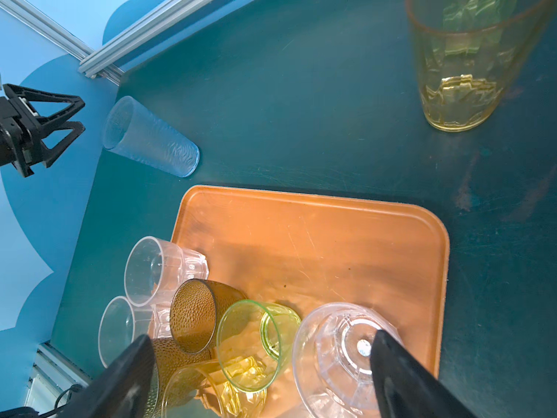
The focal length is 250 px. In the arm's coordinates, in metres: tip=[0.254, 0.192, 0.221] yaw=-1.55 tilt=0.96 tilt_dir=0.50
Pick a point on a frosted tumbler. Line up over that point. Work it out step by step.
Frosted tumbler: at (139, 136)
Going straight down, the gripper lands at: (359, 316)
Gap right in the picture ≈ -0.250 m
Gap up in the picture ≈ 0.224 m
Picture right, in the arm's axes = (cos(yaw), sin(yaw)) = (cos(-1.55), sin(-1.55)) = (0.021, -1.000)
Picture up, in the arm's axes = (-sin(yaw), cos(yaw)) = (1.000, 0.021)
Move = gap right × picture right + gap up × picture up = -0.250 × (0.021, -1.000) + 0.224 × (1.000, 0.021) = (0.219, 0.255) m
Goal = tip + move = (0.254, 0.192) + (0.219, 0.255) = (0.473, 0.447) m
Distance to move = √(0.219² + 0.255²) = 0.336 m
Lined up already (within 0.02 m)? 0.336 ≥ 0.02, so no
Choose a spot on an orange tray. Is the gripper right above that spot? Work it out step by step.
Orange tray: at (304, 250)
Going straight down, the gripper lands at: (359, 316)
Gap right in the picture ≈ -0.058 m
Gap up in the picture ≈ 0.068 m
Picture right, in the arm's axes = (cos(yaw), sin(yaw)) = (cos(-1.55), sin(-1.55)) = (0.021, -1.000)
Picture up, in the arm's axes = (-sin(yaw), cos(yaw)) = (1.000, 0.021)
Move = gap right × picture right + gap up × picture up = -0.058 × (0.021, -1.000) + 0.068 × (1.000, 0.021) = (0.067, 0.059) m
Goal = tip + move = (0.254, 0.192) + (0.067, 0.059) = (0.321, 0.251) m
Distance to move = √(0.067² + 0.059²) = 0.089 m
Lined up (within 0.02 m)? 0.089 ≥ 0.02, so no
